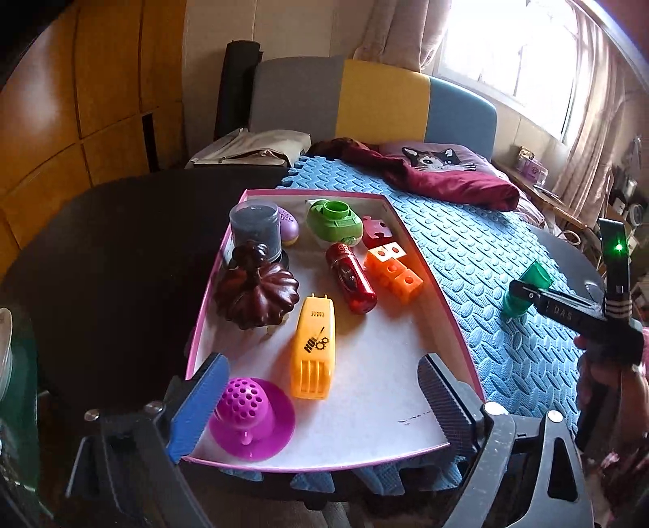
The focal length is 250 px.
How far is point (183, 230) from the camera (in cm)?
30.2
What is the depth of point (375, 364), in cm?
17.6
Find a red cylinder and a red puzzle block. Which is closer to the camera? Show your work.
Red cylinder: pixel (359, 294), depth: about 19.7 cm
Red puzzle block: pixel (377, 233), depth: about 27.5 cm
Comparison: 19.7 < 27.5
Closer: red cylinder
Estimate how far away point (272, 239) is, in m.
0.20
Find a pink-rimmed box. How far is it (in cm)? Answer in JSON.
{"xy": [375, 416], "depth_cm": 14.8}
